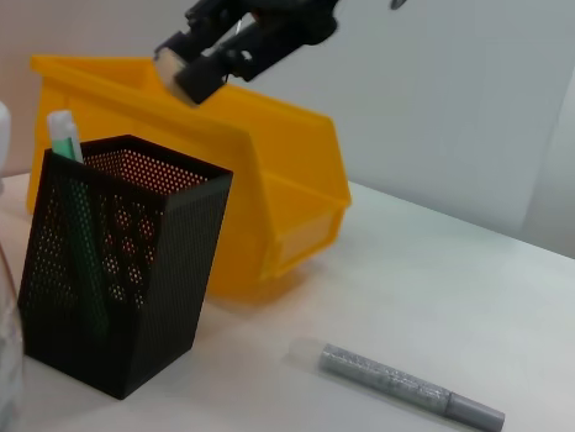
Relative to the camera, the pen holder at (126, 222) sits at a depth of 36.6 cm.
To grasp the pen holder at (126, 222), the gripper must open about 9.7 cm.
